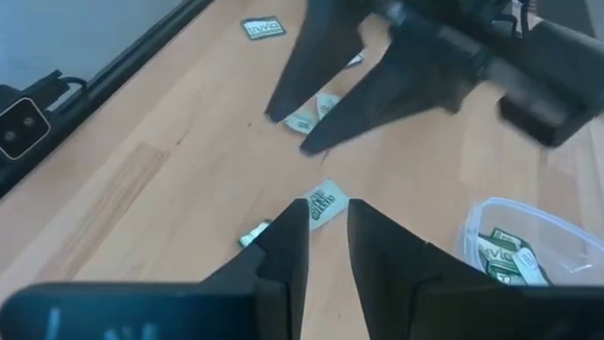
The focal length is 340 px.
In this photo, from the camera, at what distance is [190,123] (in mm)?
350

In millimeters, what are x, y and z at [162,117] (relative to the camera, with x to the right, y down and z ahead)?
(-144, -54, 347)

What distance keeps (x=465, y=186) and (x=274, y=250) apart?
0.36 meters

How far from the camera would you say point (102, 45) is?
1321 millimetres

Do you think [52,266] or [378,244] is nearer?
[378,244]

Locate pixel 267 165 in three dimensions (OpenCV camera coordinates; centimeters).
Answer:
(-3.5, -0.5, 34.1)

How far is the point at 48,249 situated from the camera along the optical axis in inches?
10.25

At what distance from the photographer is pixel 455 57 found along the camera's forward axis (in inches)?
5.53

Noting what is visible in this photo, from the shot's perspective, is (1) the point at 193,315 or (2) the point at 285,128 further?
(2) the point at 285,128

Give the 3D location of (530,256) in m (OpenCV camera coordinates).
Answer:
(0.214, 0.081, 0.321)

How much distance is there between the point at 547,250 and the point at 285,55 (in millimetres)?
366

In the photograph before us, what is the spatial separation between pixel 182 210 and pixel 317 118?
17.8 centimetres

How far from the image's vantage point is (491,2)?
0.510 feet

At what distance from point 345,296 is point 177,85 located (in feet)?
0.92

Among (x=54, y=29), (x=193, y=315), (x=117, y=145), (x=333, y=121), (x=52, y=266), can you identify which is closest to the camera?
(x=193, y=315)

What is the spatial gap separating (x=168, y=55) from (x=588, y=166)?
53.8cm

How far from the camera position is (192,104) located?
36.3 centimetres

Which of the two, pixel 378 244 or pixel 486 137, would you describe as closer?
pixel 378 244

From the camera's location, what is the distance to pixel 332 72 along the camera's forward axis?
191 mm

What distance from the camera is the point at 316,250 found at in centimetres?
30.4

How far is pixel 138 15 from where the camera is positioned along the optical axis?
144.6 centimetres

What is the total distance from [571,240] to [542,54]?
0.32 meters

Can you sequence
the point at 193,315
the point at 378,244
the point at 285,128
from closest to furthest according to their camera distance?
the point at 193,315 < the point at 378,244 < the point at 285,128
